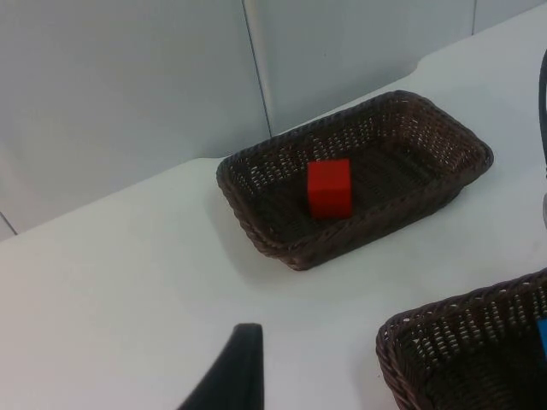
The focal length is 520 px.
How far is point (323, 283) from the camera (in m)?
0.59
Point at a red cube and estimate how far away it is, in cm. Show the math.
Pixel: (331, 189)
Opposite edges: (328, 160), (330, 219)
Span in the image = √((330 - 328)² + (219 - 160)²) = 59 px
Physical span ≈ 7.1 cm
Depth = focal length × physical span / span in the image = 520 × 7.1 / 59 = 62.6 cm
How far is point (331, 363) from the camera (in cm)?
51.9
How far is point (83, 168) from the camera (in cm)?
71.9
